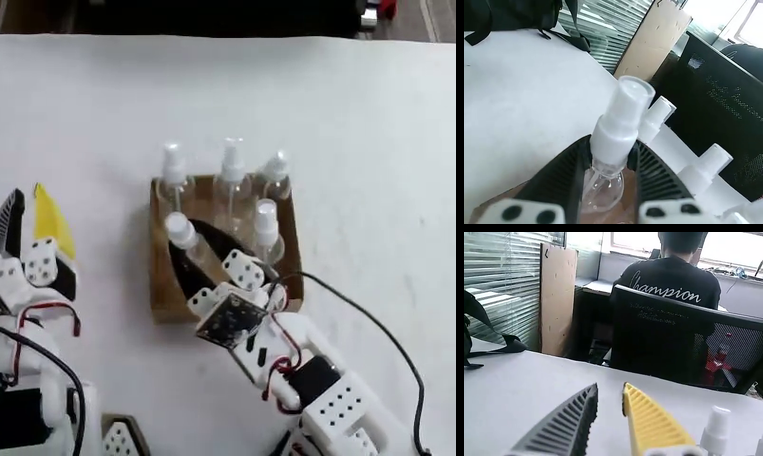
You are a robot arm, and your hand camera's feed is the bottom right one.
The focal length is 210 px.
1. How far back from the lens is point (588,382), in centimetres?
44 cm
2. depth from camera for point (467,442)
Answer in centimetres.
29 cm
3. Is the gap between the camera and point (751,283) smaller than 500 cm?
yes
4. Distance from point (467,442) to point (588,382), in centimetres?
22 cm
